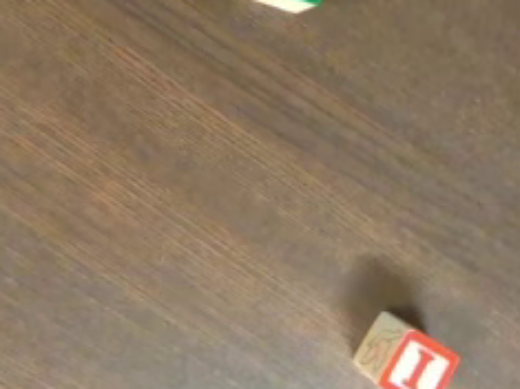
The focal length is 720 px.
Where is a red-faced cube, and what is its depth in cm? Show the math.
Position in the image: (406, 361)
Endpoints: (364, 338), (445, 387)
Size in pixels = sqrt((445 - 364)^2 + (387 - 338)^2) = 95 px
True size: about 4.2 cm
Depth = focal length * true size / size in pixels = 720 * 4.2 / 95 = 31.8 cm
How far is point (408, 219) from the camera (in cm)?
35.9
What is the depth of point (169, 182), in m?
0.340
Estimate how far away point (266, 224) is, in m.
0.348
